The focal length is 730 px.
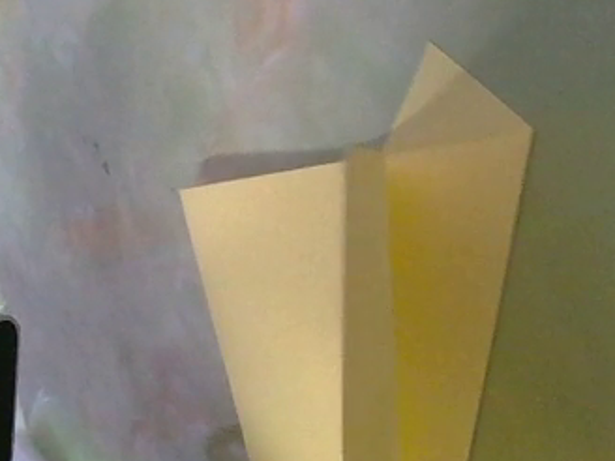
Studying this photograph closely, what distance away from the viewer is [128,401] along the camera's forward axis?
0.218 m

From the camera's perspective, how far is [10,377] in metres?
0.165

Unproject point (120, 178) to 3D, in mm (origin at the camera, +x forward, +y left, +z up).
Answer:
(183, 47, 13)

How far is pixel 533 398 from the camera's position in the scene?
9.4cm

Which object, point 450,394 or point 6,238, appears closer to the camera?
point 450,394

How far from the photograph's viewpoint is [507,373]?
0.097 metres

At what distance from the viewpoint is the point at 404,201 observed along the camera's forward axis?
105 mm

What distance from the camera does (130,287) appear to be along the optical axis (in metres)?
0.195

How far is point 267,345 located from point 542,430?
0.060 metres

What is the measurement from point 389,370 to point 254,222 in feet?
0.128

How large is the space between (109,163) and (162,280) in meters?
0.034

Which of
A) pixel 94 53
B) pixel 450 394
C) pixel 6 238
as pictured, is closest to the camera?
pixel 450 394

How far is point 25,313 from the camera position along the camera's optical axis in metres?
0.296

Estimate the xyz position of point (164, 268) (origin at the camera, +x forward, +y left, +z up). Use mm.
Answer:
(175, 35, -9)

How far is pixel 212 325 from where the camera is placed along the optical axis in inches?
6.36

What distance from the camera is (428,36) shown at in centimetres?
9.5

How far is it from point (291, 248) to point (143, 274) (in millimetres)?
71

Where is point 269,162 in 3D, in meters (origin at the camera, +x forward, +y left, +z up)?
(0.129, 0.007, 0.012)

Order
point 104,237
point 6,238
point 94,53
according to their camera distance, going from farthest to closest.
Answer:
point 6,238 → point 104,237 → point 94,53

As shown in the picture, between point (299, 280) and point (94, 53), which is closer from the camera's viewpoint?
point (299, 280)

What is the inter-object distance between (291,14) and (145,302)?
9.9 cm

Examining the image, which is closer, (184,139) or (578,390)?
(578,390)
